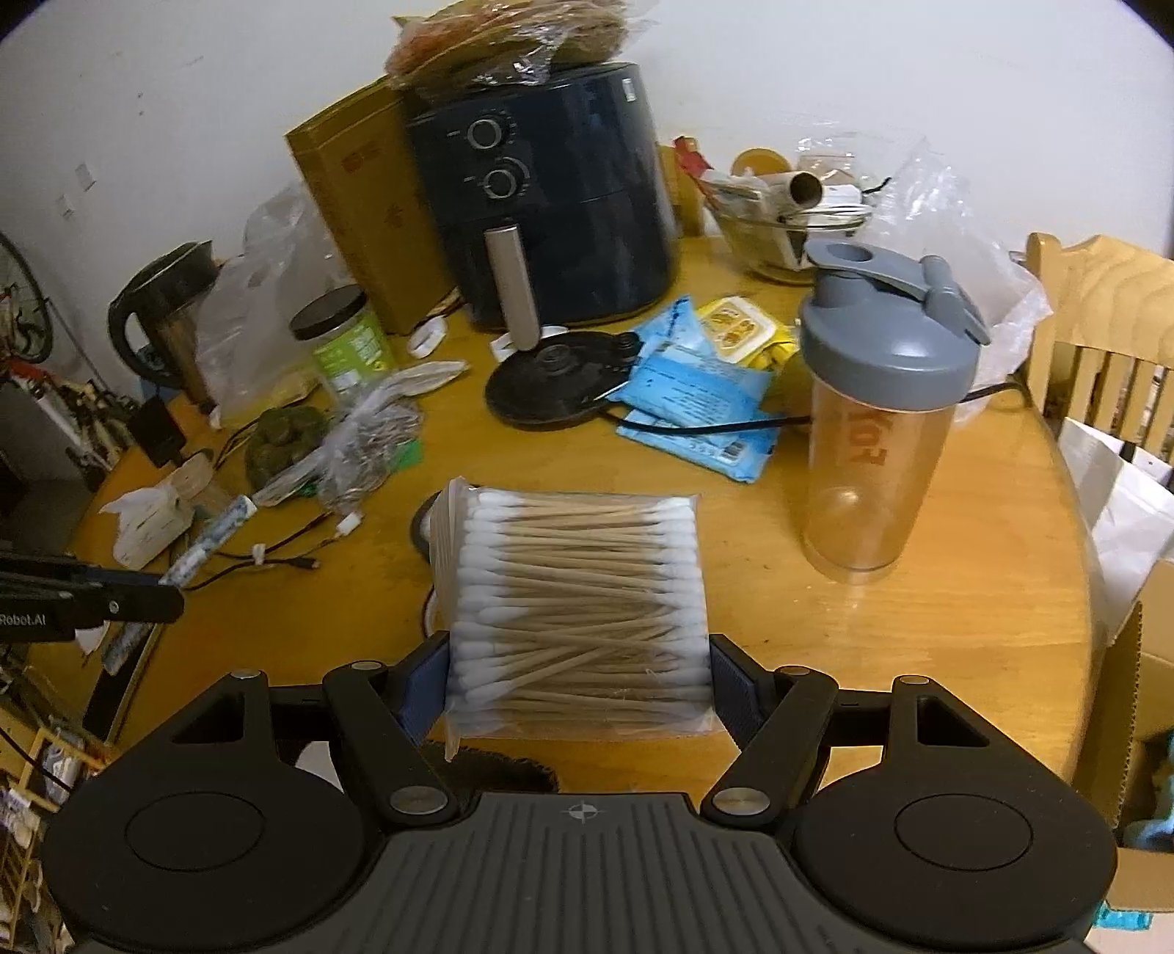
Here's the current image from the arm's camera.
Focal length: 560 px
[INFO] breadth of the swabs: 2.5 inches
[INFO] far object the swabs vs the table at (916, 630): the table
